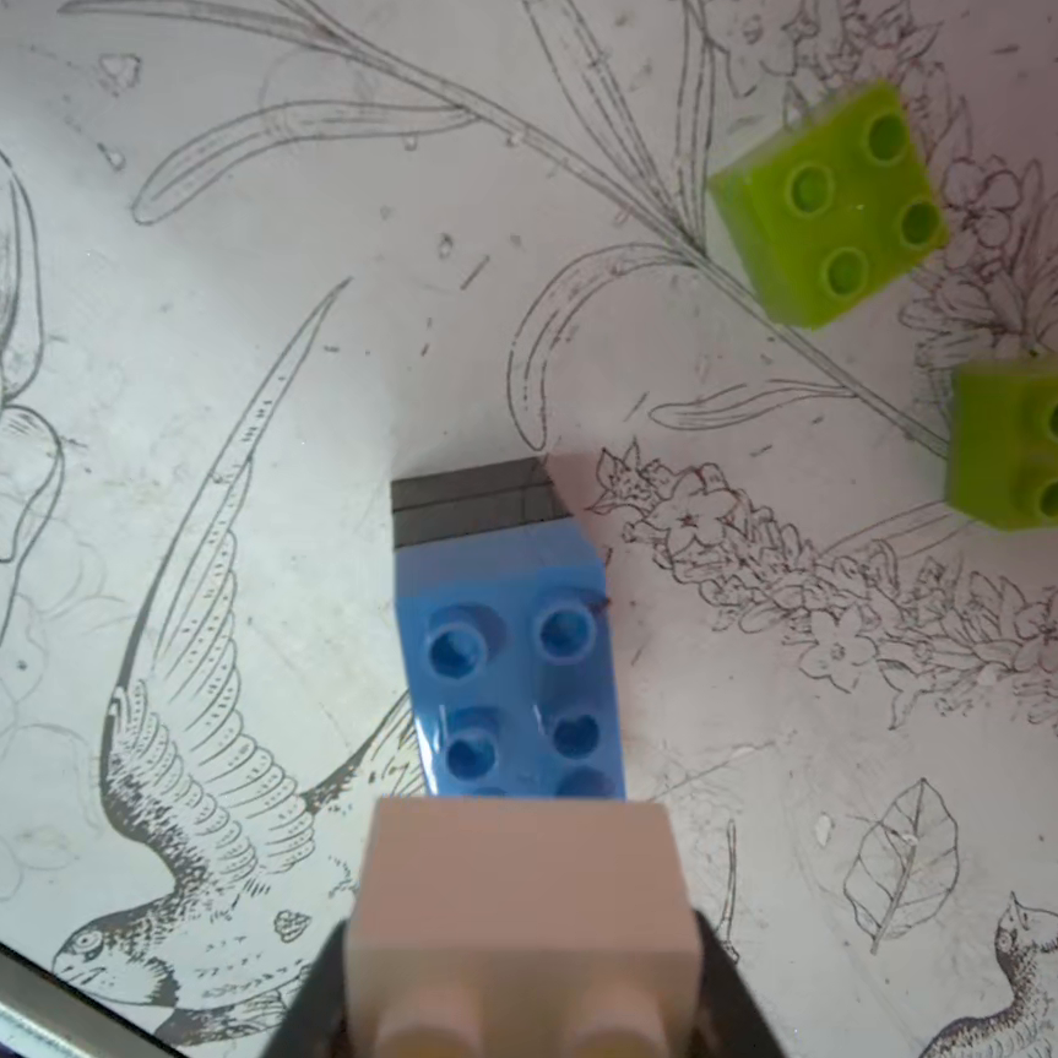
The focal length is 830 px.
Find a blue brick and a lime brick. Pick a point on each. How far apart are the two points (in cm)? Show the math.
Blue brick: pixel (500, 597), depth ~ 12.1 cm
Lime brick: pixel (1056, 413), depth ~ 17.1 cm
Gap in the image plane ~ 11.8 cm
Depth gap = 17.1 - 12.1 = 5.0 cm
Straight-line distance = sqrt(gap in the image plane**2 + depth gap**2) = sqrt(11.8**2 + 5.0**2) = 12.8 cm
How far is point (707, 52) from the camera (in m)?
0.161
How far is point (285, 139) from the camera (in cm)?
15.4
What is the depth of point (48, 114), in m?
0.147
